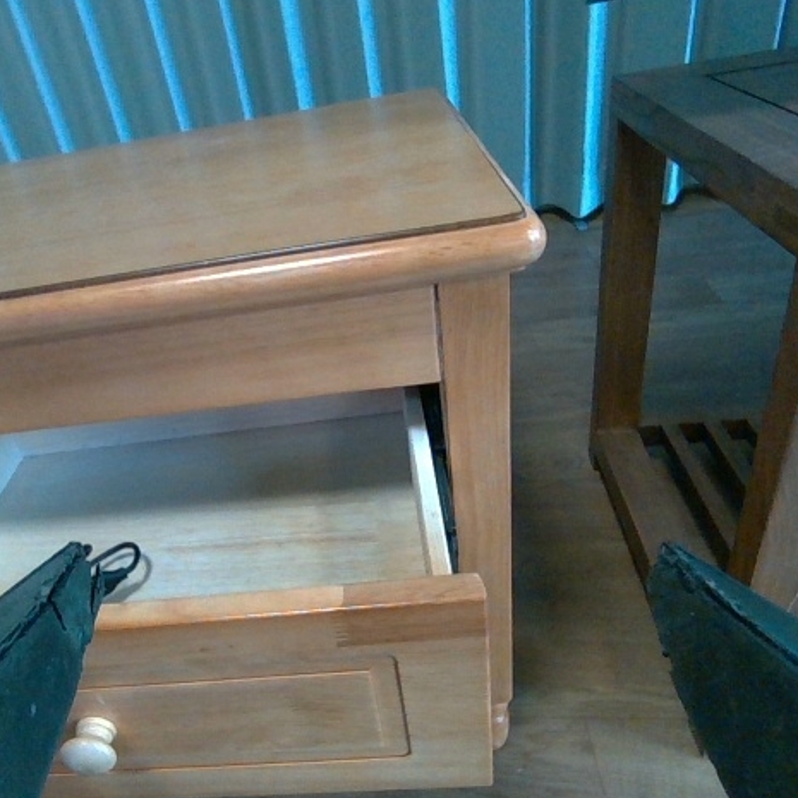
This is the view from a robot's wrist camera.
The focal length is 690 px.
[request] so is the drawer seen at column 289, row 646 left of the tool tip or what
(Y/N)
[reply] Y
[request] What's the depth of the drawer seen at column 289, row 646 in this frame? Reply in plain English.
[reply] Around 0.28 metres.
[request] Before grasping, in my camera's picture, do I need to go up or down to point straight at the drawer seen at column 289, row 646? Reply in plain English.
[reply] Looks like down.
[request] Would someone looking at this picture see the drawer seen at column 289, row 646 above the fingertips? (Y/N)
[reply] N.
